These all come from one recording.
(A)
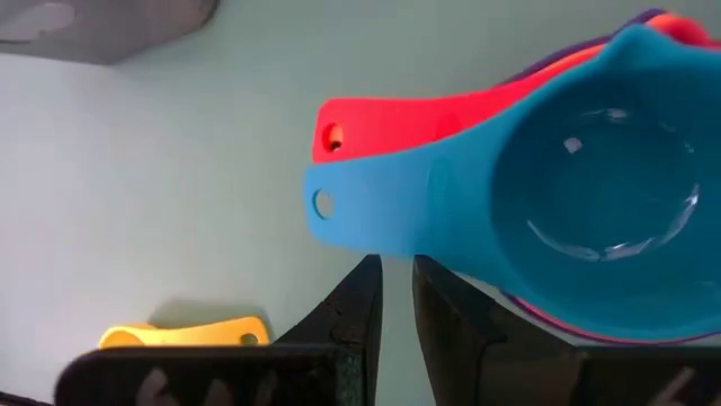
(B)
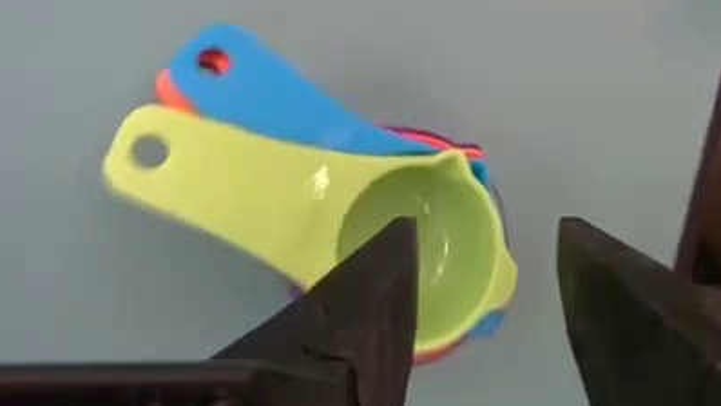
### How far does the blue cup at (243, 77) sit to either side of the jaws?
7.0 centimeters to the left

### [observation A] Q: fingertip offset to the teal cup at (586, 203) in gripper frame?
6.2 centimeters to the right, then 1.6 centimeters up, then 1.4 centimeters forward

